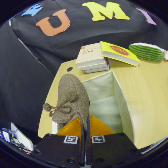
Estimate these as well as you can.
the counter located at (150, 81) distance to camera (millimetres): 312
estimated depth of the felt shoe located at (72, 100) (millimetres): 134
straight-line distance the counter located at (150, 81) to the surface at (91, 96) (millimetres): 351
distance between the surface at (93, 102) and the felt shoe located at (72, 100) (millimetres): 252
